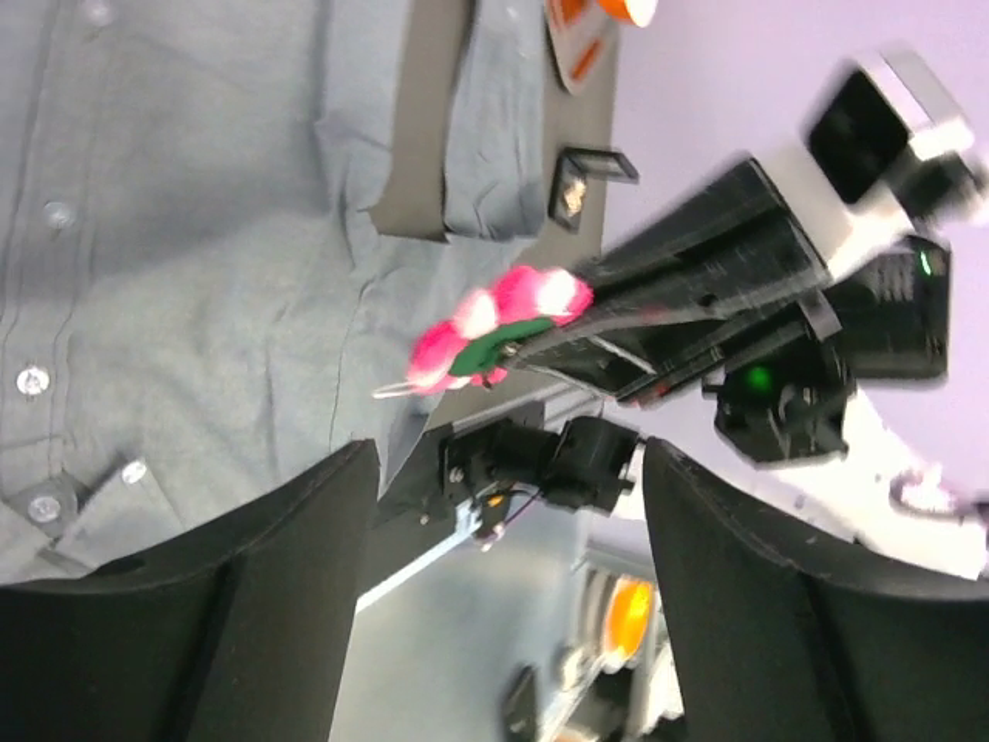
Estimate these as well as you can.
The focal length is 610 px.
After a quarter turn to the left, which edge would the pale button at column 33, row 379 be closer to, the bottom or top?
=> Bottom.
After turning this image 90 degrees to the left, is the garment at column 210, row 308 in the bottom or top half?
=> Bottom.
